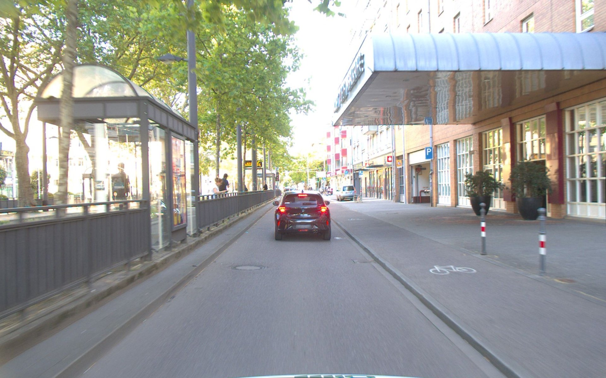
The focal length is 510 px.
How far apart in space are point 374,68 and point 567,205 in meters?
9.35

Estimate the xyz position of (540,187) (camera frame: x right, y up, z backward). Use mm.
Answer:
(8348, -66, -18322)

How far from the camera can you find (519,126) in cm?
2218

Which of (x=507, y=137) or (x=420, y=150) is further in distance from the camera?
(x=420, y=150)

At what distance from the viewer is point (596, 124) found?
16.5 metres

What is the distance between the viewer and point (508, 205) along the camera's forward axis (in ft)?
76.4

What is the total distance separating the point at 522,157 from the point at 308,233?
12.3m

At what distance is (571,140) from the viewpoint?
60.1 ft

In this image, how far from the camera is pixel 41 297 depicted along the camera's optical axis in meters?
4.80

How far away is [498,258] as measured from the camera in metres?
10.3

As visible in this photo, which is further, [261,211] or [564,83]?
[261,211]

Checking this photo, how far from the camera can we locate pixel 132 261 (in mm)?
7446

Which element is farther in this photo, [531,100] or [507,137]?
[507,137]

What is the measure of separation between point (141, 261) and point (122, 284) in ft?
5.79

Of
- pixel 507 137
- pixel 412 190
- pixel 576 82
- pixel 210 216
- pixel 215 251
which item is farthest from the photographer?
pixel 412 190

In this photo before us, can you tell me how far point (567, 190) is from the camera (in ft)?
60.2

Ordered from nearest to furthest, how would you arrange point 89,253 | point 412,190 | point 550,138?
1. point 89,253
2. point 550,138
3. point 412,190

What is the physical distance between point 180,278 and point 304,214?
21.5 feet

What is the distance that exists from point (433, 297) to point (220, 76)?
14525 millimetres

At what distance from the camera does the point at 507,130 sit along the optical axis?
73.7ft

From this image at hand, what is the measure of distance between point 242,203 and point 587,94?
46.1ft

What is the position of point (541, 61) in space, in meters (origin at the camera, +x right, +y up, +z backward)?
(6.58, 3.34, -14.36)

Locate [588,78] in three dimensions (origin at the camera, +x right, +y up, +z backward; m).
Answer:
(9.11, 3.35, -16.57)
